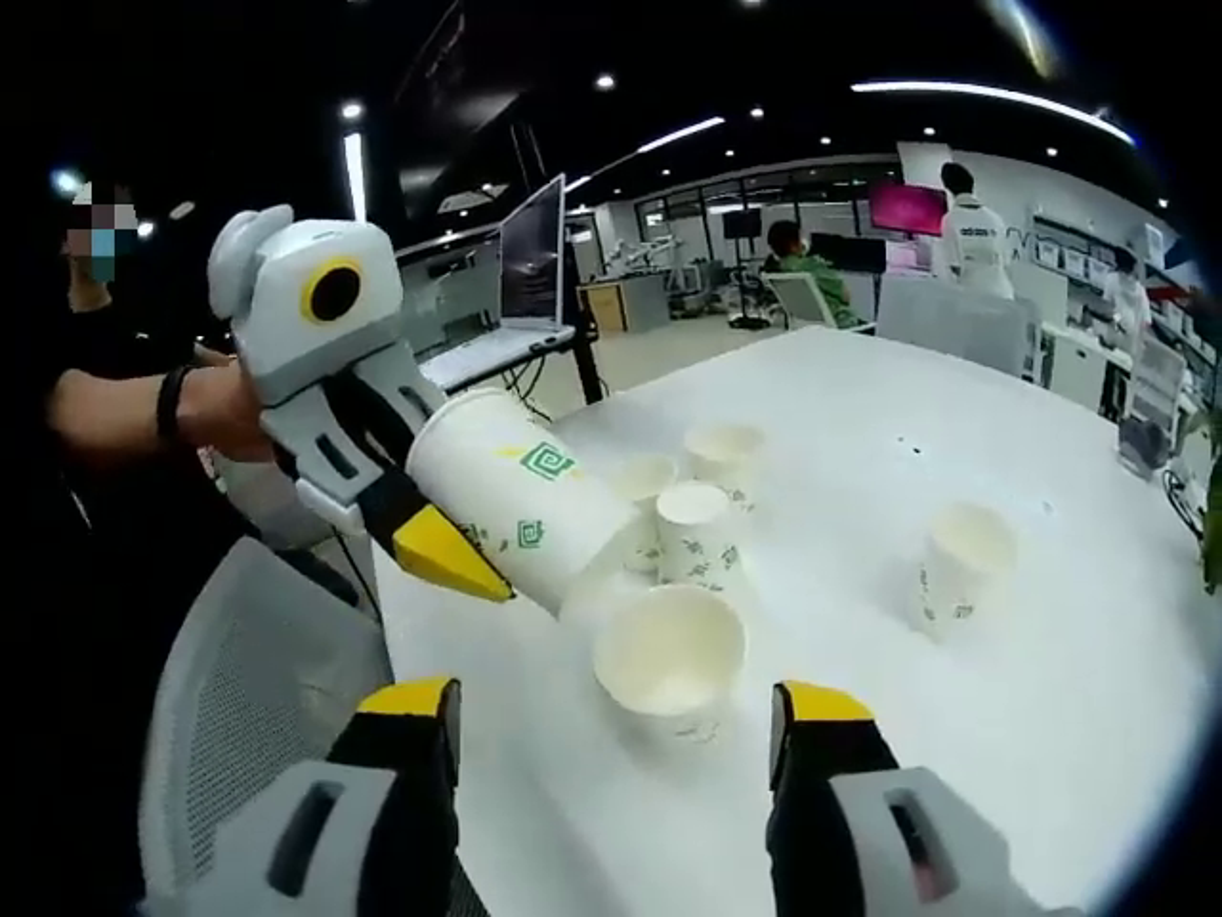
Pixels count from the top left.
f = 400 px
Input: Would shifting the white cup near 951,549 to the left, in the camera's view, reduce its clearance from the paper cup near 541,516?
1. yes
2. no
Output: 1. yes
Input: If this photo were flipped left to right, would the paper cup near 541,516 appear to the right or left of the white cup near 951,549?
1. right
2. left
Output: 1. right
